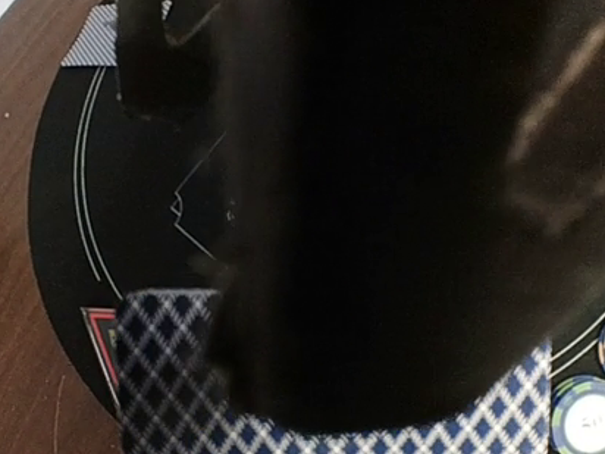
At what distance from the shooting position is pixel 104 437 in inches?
9.94

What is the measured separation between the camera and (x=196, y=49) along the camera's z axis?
106 millimetres

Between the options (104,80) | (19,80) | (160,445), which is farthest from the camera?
(19,80)

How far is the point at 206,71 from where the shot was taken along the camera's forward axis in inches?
4.26

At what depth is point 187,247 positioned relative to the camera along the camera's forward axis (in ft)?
0.89

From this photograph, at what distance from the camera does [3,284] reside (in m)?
0.31

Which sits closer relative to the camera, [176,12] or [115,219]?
[115,219]

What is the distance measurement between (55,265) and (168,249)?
0.09 m

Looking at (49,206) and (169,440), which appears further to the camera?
(49,206)

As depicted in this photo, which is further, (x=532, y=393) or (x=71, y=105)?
(x=71, y=105)

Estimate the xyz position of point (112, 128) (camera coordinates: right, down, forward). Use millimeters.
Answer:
(-130, -67, 316)

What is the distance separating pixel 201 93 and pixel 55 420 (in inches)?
9.85

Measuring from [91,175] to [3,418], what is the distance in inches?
6.88

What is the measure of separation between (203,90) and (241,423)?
7.7 cm

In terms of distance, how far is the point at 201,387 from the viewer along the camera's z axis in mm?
62

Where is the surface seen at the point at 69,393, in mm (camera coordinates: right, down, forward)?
(-142, 99, 267)

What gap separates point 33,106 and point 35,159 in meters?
0.06

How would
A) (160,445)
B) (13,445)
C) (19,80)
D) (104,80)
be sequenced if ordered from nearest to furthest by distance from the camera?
(160,445), (13,445), (104,80), (19,80)

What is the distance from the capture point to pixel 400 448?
6.1 cm

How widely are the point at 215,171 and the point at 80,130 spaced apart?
12.2 cm

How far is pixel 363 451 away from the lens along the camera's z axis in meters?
0.06

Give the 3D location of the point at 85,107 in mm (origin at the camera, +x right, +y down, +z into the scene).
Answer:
(-158, -86, 331)

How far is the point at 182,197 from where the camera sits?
0.28 meters
